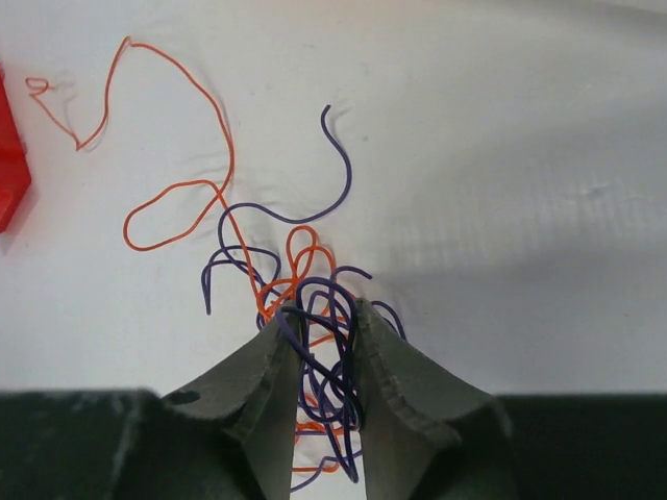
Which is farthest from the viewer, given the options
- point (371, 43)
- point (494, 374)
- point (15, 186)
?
point (15, 186)

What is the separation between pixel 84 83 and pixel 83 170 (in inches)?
2.62

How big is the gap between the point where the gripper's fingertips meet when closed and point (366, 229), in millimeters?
59

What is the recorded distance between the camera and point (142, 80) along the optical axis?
29.9 cm

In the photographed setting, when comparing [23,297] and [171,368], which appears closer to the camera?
[171,368]

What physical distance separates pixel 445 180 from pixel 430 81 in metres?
0.040

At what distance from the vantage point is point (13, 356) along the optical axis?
1.563ft

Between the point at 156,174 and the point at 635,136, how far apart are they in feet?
0.855

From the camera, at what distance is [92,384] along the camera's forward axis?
0.368m

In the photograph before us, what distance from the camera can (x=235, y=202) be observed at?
0.820 feet

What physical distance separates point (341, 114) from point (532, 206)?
9.3cm

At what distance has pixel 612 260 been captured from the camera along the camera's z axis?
143 millimetres

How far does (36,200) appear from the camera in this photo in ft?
1.357

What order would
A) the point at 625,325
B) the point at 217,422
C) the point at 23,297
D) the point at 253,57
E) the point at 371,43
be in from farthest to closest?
the point at 23,297 > the point at 253,57 > the point at 371,43 > the point at 625,325 > the point at 217,422

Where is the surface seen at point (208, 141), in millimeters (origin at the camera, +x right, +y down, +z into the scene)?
(-72, -63, 260)

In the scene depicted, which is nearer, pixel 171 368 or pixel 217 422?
pixel 217 422

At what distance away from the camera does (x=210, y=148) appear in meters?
0.261

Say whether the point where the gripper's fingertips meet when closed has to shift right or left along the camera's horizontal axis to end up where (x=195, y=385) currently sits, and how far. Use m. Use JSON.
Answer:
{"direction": "left", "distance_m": 0.022}

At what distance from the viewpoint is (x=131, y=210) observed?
315 mm

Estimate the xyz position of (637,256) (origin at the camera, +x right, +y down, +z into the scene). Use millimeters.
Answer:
(94, 2, 139)

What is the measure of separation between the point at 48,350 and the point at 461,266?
1.351 feet

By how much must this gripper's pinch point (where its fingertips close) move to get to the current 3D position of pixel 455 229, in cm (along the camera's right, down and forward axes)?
(4.9, -2.7, 2.5)

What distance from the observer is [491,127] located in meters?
0.164

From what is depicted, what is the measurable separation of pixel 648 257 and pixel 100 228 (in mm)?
345

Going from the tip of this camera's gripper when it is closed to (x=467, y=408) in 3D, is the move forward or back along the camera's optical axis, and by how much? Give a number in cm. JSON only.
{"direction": "back", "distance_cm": 8.3}

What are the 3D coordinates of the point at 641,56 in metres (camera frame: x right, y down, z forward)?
(0.093, -0.059, 0.136)

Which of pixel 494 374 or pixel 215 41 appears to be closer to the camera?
pixel 494 374
